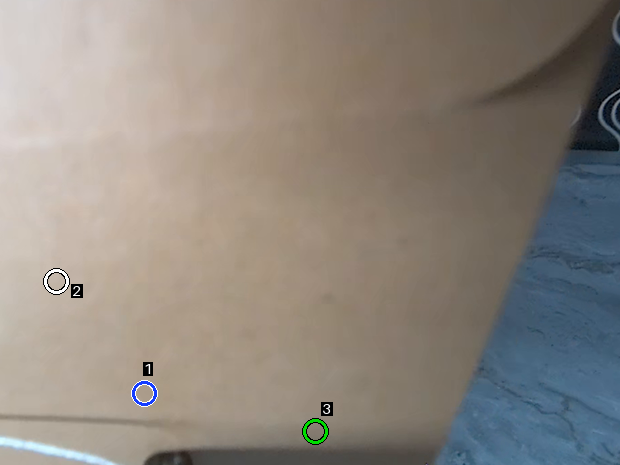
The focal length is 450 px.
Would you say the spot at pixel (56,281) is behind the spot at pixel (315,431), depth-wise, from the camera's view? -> no
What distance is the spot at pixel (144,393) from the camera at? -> approximately 7.5 centimeters
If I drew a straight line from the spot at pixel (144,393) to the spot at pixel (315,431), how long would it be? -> approximately 3.2 centimeters
